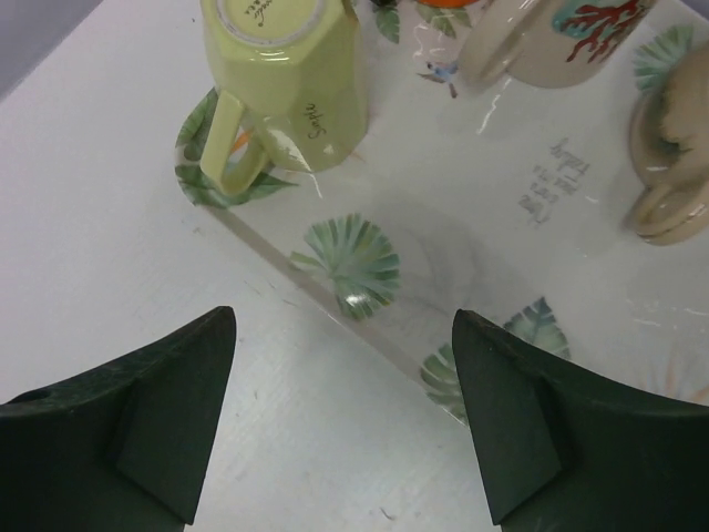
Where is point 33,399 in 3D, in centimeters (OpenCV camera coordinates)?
(-5.4, 2.3, 7.3)

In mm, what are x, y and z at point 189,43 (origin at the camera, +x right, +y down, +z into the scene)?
(-111, -151, 297)

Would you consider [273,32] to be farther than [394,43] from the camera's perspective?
No

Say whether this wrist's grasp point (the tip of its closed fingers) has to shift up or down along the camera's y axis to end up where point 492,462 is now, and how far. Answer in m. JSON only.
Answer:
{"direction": "down", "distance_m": 0.031}

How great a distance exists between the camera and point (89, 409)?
66mm

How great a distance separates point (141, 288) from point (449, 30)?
26.8cm

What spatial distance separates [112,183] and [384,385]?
22.3 cm

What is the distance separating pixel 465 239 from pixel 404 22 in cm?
15.4

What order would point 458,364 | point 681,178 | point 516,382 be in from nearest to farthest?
point 516,382 < point 458,364 < point 681,178

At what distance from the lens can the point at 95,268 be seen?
0.284 meters

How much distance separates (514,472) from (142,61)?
0.326m

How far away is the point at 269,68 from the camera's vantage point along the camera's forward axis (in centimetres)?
18.2

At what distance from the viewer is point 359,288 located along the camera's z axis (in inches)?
10.93

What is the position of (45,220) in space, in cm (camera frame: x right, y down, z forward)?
(-20.4, -3.0, 28.7)

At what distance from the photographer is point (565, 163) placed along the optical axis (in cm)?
28.3

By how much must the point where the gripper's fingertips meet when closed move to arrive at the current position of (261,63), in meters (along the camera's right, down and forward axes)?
(-0.035, -0.103, 0.032)

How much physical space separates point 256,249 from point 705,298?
289 mm

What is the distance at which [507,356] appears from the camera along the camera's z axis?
99 millimetres

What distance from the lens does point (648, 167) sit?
26.3 cm

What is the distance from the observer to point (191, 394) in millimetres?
107

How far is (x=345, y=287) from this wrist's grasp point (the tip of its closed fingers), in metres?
0.129

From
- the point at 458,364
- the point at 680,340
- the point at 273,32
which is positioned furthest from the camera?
the point at 680,340

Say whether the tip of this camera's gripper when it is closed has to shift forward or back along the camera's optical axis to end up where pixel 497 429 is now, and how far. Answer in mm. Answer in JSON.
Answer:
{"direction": "back", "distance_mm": 44}

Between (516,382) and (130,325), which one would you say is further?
(130,325)

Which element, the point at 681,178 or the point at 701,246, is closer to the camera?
the point at 681,178

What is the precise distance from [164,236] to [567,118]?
10.91 inches

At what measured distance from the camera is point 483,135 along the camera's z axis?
0.937 ft
